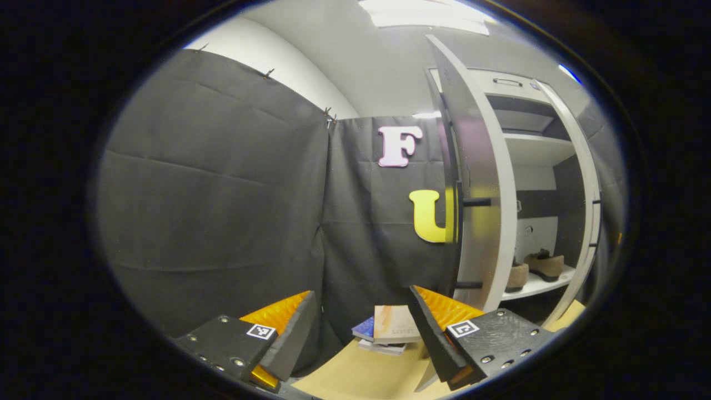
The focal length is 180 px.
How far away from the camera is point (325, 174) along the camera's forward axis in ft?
3.698

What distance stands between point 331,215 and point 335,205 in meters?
0.074

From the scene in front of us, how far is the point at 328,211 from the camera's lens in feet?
3.556

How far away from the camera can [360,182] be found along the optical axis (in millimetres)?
1051

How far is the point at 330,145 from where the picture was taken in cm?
111.8

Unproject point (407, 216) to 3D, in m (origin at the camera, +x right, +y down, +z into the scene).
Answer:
(0.287, 0.079, 0.961)

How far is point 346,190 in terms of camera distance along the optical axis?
42.06 inches

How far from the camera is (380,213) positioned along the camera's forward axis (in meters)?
1.003

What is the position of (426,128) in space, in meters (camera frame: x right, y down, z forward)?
(0.457, -0.558, 0.994)

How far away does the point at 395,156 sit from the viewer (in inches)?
40.75

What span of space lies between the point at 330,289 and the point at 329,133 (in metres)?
1.196

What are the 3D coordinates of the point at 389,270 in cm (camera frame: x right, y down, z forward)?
(19.3, 44.2, 95.5)

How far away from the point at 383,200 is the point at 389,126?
0.562 metres

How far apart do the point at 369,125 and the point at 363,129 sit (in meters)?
0.051

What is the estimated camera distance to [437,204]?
3.045 ft

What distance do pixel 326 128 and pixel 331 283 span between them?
1215 mm

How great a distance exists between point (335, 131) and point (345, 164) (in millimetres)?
296

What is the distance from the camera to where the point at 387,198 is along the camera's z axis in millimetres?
1002
